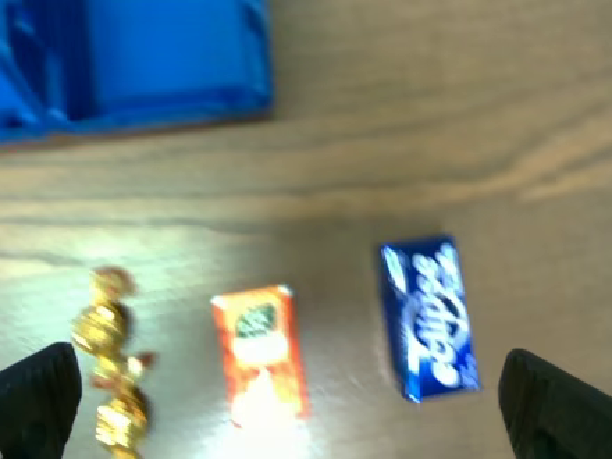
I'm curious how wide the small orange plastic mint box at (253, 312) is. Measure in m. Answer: 0.037m
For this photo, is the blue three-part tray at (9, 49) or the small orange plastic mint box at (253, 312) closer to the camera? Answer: the blue three-part tray
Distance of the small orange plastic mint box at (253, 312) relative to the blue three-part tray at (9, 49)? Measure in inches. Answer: 6.0in
